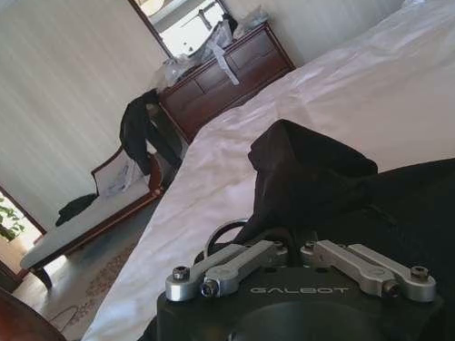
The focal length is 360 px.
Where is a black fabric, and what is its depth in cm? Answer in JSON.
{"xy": [77, 206], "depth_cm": 365.3}
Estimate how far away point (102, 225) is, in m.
3.134
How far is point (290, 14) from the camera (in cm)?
328.7
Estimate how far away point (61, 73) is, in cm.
341.8
